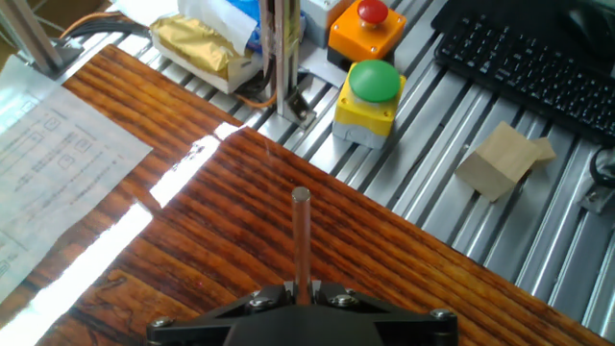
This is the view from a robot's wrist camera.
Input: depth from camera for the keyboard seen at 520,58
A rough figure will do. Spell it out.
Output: Sixty-two centimetres.
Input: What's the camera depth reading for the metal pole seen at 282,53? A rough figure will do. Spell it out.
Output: Forty-seven centimetres.
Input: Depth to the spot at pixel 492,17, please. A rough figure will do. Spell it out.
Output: Sixty-seven centimetres.
